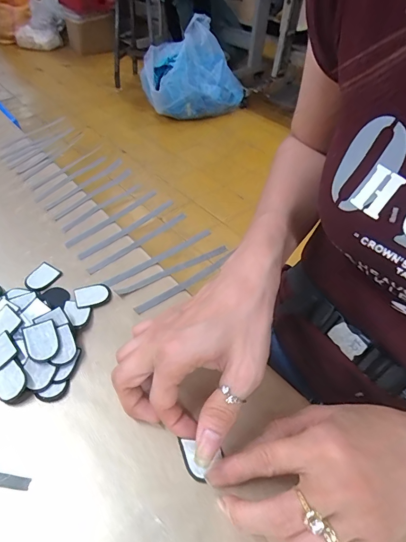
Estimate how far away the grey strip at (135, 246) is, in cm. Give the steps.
Opposite edges: (89, 272), (184, 215)
Real size ≈ 12.2 cm
Size in pixels = √((184 − 89)² + (272 − 215)²) = 111 px
Focal length ≈ 360 px
Distance = focal length × real size / size in pixels = 360 × 12.2 / 111 = 39.6 cm
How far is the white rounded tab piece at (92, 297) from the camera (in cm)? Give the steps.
Opposite edges: (74, 300), (111, 292)
Real size ≈ 3.6 cm
Size in pixels = √((111 − 74)² + (300 − 292)²) = 38 px
Distance = focal length × real size / size in pixels = 360 × 3.6 / 38 = 34.1 cm
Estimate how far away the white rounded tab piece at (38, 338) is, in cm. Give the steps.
Opposite edges: (36, 324), (47, 360)
Real size ≈ 3.2 cm
Size in pixels = √((47 − 36)² + (360 − 324)²) = 38 px
Distance = focal length × real size / size in pixels = 360 × 3.2 / 38 = 30.3 cm
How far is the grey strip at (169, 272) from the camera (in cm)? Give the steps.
Opposite edges: (117, 293), (226, 247)
Real size ≈ 12.1 cm
Size in pixels = √((226 − 117)² + (293 − 247)²) = 118 px
Distance = focal length × real size / size in pixels = 360 × 12.1 / 118 = 36.9 cm
